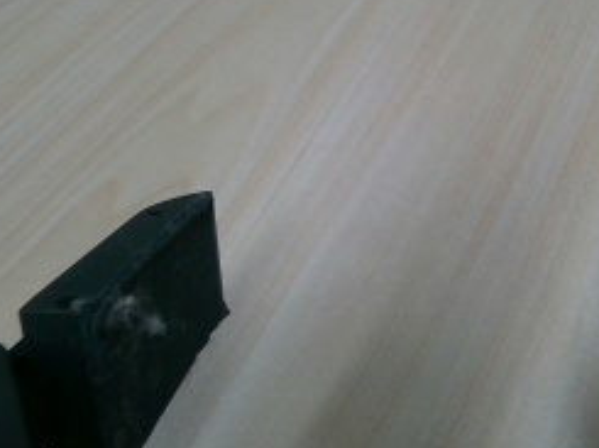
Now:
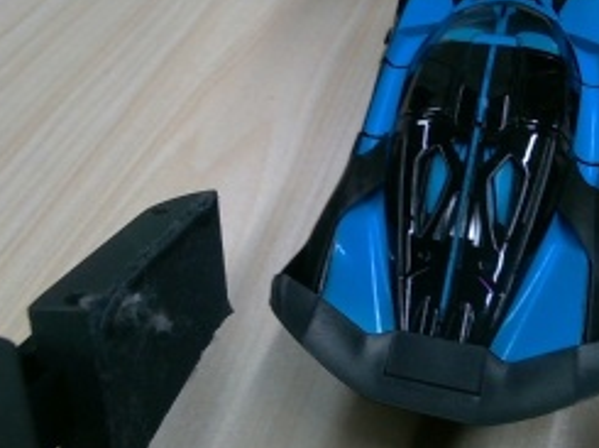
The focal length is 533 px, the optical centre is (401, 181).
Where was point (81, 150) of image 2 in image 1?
[89, 92]
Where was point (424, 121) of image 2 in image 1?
moved
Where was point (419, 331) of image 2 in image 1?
moved
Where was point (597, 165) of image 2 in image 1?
moved
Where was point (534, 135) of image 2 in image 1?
moved
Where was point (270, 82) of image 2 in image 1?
[274, 45]
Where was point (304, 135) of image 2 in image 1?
[297, 100]
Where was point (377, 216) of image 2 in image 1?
moved
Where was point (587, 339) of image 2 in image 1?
moved
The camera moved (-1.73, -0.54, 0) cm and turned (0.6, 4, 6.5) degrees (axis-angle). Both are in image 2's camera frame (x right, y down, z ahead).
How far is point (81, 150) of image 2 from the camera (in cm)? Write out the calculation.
In image 1: (89, 92)
Lens distortion: small
With the camera's turn undone = (89, 92) rotated by (-0.6, -4, -6.5) degrees = (29, 133)
Parallax in x = 29 - 81 = -52 px
Pixels from centre = 29 - 401 = -372 px
Depth = (focal length * move right - pixels from centre * move ahead) / parallax = (533 * (-1.73) - (-372) * 0) / (-52) = (-922.09 - 0) / (-52) = -922.09 / (-52) = 17.7 cm
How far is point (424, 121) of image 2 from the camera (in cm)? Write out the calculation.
In image 1: it moved, so can't triangulate
Depth by eye ≈ 12.7 cm
